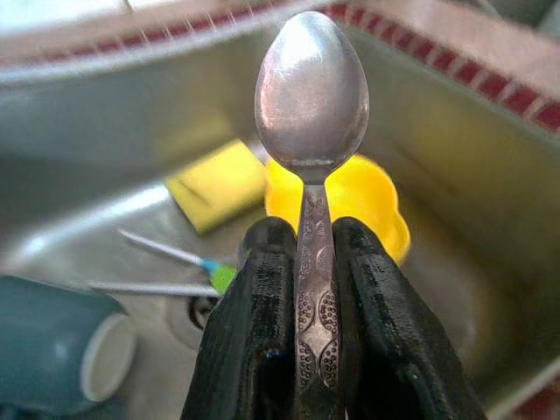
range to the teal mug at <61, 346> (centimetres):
20.8
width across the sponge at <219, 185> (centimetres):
8.9
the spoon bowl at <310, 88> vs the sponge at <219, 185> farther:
sponge
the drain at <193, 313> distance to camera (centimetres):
29.2
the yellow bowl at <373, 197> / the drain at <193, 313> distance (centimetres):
17.7
